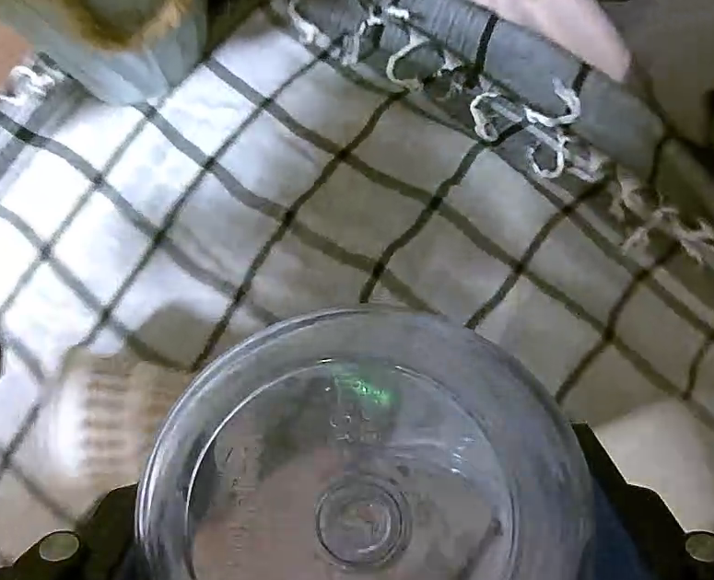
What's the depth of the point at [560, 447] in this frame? 8.6 centimetres
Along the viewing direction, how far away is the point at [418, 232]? 31.4 centimetres
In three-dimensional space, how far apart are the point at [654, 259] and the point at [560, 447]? 26.8 centimetres
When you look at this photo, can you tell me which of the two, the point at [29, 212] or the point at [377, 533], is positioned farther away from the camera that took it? The point at [29, 212]
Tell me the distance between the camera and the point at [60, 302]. 29.8 centimetres
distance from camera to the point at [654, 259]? 30.7 centimetres
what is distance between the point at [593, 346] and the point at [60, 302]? 30.5 centimetres
